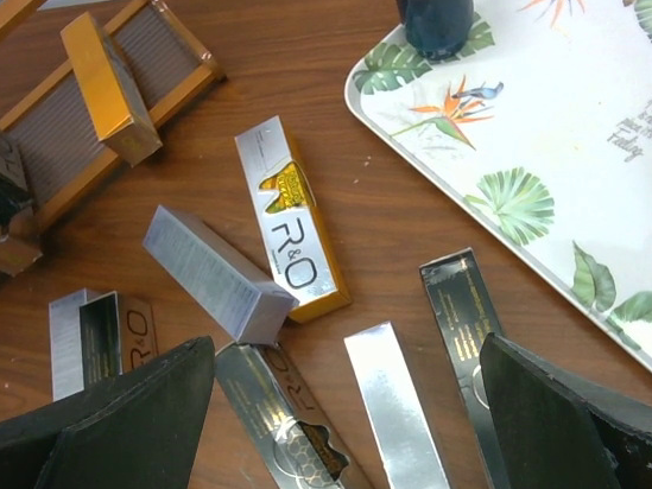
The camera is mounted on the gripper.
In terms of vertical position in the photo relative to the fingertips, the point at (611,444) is further down.
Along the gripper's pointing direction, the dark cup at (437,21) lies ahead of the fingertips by 35.0 cm.
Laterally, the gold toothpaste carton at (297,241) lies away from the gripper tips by 4.3 cm left.
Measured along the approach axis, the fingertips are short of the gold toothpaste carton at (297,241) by 19.7 cm.
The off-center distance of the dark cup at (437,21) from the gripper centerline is 7.6 cm right.
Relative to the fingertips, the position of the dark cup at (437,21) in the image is higher.
